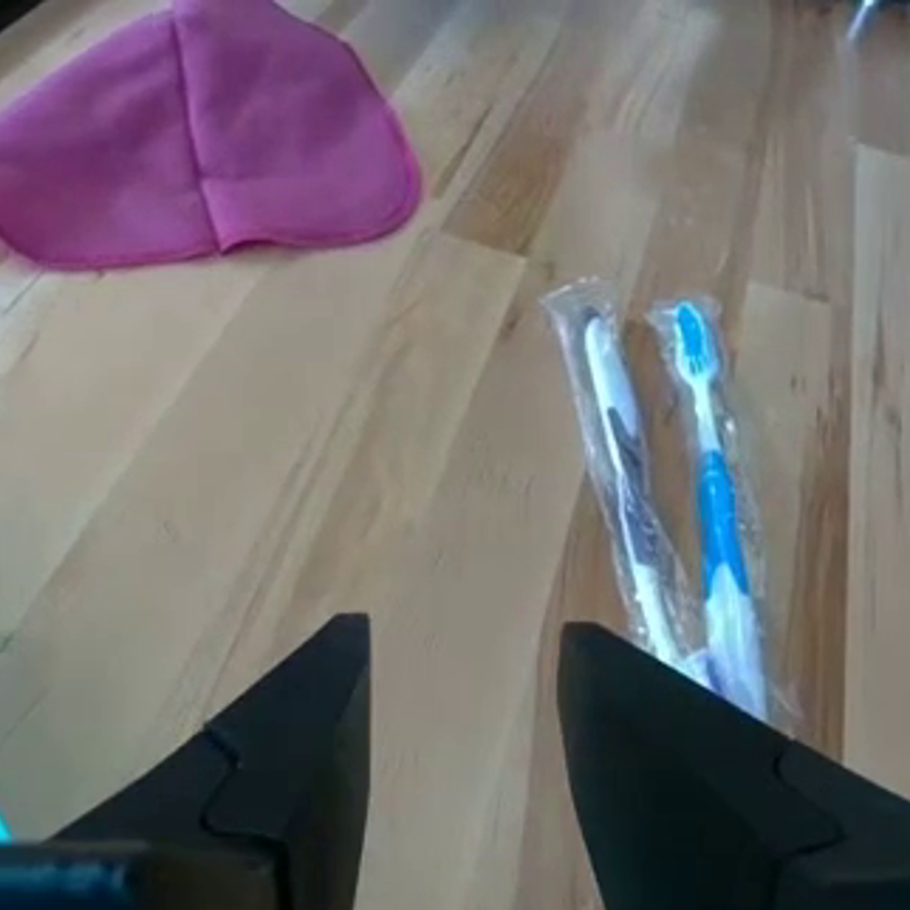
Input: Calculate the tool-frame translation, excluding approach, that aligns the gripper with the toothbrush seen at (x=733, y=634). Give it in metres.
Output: The gripper should go 0.089 m to the right and 0.065 m down.
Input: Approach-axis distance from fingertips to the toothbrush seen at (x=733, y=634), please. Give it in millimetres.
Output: About 138 mm, forward only.
